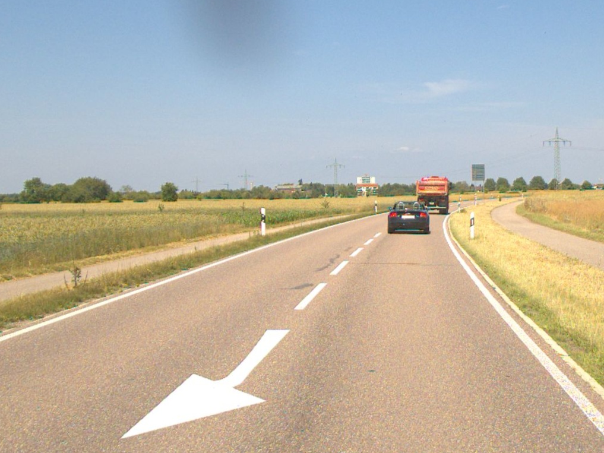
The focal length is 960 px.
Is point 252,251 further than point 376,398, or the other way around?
point 252,251

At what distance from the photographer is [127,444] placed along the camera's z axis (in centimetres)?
603

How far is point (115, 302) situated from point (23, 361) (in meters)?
4.99

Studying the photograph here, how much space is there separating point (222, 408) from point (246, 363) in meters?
1.87

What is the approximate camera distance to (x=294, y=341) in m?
10.3

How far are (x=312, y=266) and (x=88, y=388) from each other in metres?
13.0

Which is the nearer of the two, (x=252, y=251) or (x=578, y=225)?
(x=252, y=251)

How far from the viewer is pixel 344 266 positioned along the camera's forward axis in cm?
2080

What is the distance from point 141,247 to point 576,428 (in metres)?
36.0

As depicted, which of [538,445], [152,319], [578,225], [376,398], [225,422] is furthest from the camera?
[578,225]

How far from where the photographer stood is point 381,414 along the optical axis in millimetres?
6771

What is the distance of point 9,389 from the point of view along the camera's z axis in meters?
7.83

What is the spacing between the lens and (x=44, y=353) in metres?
9.57

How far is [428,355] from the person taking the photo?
9.29 metres

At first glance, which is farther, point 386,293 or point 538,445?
point 386,293

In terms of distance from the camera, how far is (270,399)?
290 inches

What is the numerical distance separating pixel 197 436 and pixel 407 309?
281 inches

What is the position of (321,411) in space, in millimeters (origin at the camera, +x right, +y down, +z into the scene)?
(143, 1270, 6990)

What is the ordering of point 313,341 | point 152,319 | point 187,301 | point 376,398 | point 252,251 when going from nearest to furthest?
point 376,398 < point 313,341 < point 152,319 < point 187,301 < point 252,251

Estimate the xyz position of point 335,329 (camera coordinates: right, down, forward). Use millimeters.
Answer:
(384, 1131, 11106)

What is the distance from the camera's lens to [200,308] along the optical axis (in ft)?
43.6

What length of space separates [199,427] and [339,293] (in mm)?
8721

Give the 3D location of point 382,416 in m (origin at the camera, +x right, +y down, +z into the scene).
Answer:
(0.57, 1.27, 6.75)
